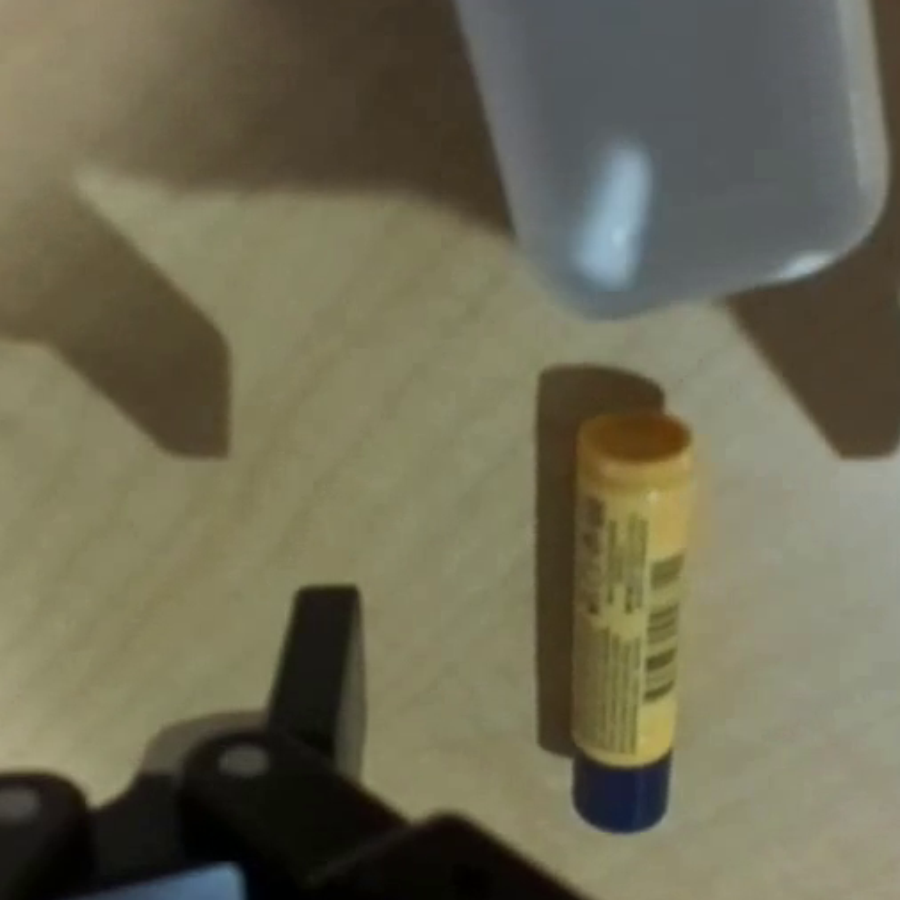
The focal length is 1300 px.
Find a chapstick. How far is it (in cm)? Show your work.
Position in the image: (628, 612)
Edge pixels: (572, 619), (681, 621)
Span in the image = √((681 − 572)² + (621 − 619)²) = 109 px
Real span ≈ 1.6 cm
Depth = focal length × real span ÷ span in the image = 1300 × 1.6 ÷ 109 = 19.1 cm
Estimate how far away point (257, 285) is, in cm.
17.9
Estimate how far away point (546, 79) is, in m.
0.145
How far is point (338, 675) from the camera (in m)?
0.133
